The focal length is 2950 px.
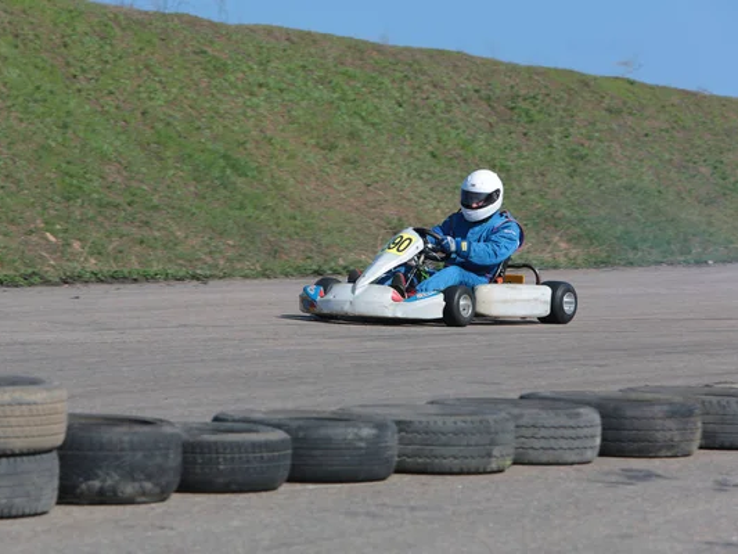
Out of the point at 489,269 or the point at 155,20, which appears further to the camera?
the point at 155,20

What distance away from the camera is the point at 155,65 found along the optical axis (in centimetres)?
6785

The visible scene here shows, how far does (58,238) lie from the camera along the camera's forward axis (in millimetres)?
47063

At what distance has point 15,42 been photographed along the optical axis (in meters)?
62.4

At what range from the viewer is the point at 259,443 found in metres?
11.6

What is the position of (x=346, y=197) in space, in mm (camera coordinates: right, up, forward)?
(-484, 1740, 64436)

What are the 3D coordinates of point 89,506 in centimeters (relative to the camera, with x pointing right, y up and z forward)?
(-104, -85, 1099)

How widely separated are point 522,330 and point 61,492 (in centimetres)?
1838

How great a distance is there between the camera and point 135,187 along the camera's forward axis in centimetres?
5450

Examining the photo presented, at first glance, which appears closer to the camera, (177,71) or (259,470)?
(259,470)

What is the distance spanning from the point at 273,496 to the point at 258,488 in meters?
0.07

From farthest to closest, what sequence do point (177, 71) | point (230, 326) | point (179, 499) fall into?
point (177, 71)
point (230, 326)
point (179, 499)

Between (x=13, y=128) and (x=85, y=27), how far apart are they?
44.9ft

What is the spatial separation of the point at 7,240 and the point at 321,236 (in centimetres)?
1247

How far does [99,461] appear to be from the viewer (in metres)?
10.9

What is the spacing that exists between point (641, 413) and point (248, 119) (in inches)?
2118

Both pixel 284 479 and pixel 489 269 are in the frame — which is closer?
pixel 284 479

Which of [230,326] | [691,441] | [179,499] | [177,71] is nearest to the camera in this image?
[179,499]

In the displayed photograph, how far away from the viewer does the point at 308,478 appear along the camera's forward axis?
12.3 m

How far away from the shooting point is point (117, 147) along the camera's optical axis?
57408mm

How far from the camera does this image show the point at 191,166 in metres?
59.0

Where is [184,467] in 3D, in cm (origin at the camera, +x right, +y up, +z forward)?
(-72, -74, 1150)

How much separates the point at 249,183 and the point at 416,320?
3036 cm
